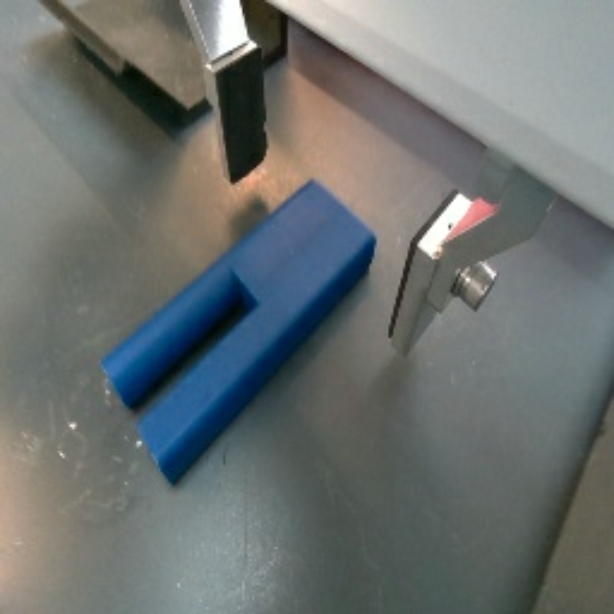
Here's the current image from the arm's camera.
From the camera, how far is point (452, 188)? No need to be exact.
183 mm
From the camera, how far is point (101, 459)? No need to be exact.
122 mm
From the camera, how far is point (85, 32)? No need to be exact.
169 mm
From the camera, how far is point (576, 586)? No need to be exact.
97 mm
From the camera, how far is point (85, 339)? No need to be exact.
142 mm
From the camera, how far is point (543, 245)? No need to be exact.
168 mm
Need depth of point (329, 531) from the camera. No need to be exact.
114 mm
